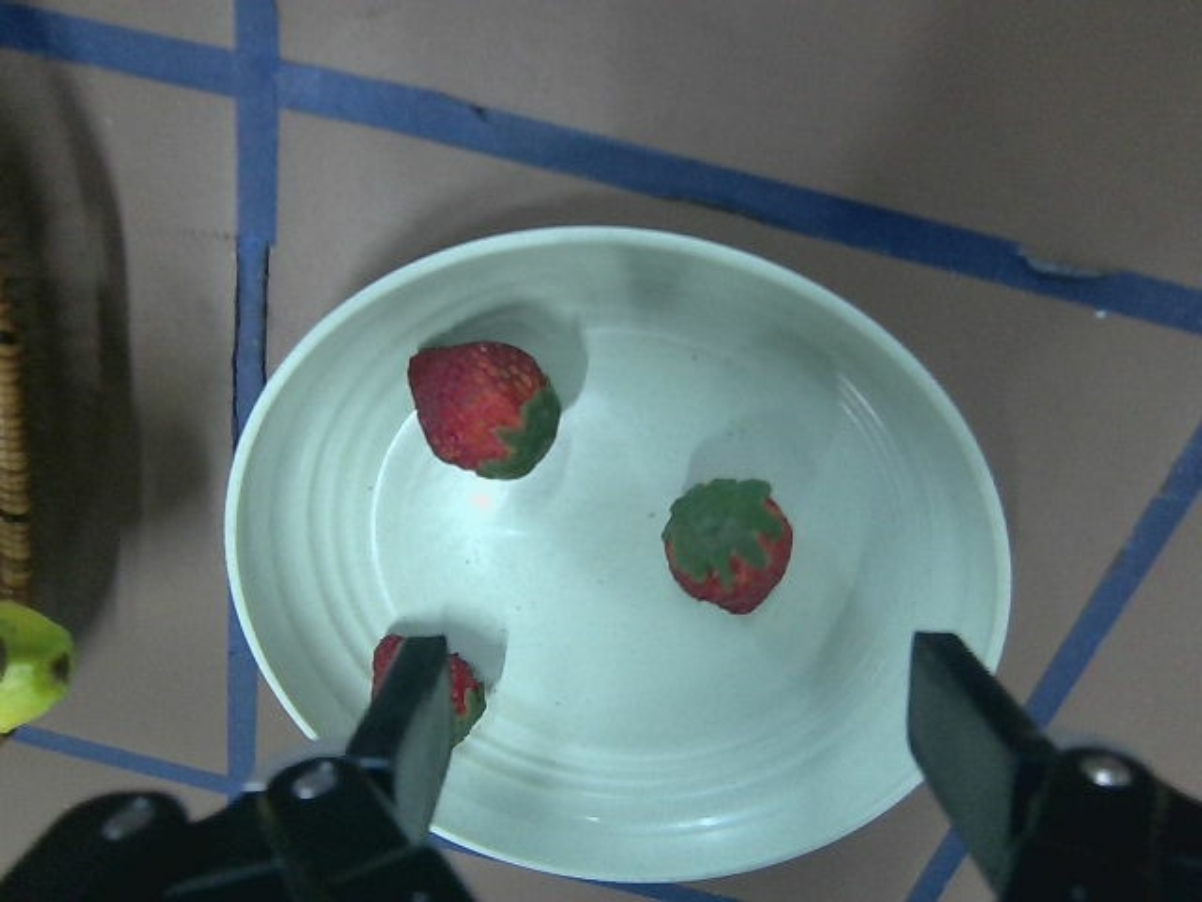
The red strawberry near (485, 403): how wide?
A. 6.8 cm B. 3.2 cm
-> B
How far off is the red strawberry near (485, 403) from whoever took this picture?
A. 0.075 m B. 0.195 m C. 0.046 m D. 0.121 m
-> B
